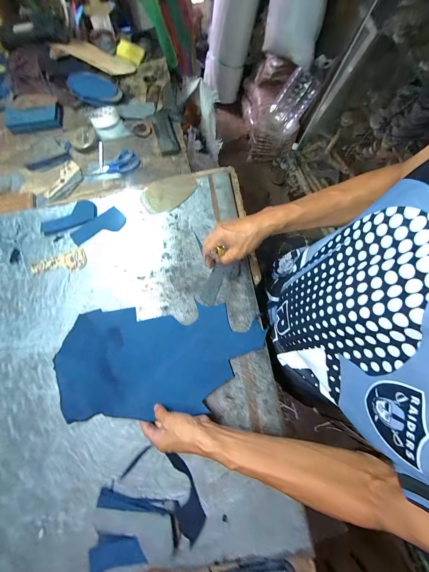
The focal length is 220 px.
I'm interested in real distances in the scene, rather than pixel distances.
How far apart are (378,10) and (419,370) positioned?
1653 mm

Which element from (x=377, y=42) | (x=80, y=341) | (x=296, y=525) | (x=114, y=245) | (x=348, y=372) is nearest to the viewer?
(x=348, y=372)

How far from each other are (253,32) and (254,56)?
126 mm

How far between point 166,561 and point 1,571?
0.27m

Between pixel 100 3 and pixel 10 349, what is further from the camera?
pixel 100 3

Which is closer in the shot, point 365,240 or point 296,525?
point 365,240

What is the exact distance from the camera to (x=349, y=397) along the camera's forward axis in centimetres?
28.3

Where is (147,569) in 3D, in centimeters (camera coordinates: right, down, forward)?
(-10.8, 45.2, 35.7)

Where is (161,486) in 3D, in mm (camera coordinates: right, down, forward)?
(-96, 360, 402)

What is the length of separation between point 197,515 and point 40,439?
0.32 meters

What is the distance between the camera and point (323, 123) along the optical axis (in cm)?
146.8

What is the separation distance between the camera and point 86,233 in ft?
1.80

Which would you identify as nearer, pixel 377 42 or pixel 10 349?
pixel 10 349

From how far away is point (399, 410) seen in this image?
20.9 centimetres

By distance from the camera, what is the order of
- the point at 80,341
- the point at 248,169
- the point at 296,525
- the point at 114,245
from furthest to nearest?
the point at 248,169
the point at 114,245
the point at 80,341
the point at 296,525

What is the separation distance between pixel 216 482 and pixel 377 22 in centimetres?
188.7

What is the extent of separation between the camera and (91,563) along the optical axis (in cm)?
36.1

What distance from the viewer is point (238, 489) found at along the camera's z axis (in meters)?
0.40

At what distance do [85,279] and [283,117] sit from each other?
5.282ft

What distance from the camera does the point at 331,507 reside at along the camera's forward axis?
268mm

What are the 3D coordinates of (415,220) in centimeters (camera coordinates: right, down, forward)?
(18.3, -6.0, 20.4)

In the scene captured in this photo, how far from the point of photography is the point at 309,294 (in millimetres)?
333

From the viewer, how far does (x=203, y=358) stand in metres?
0.47
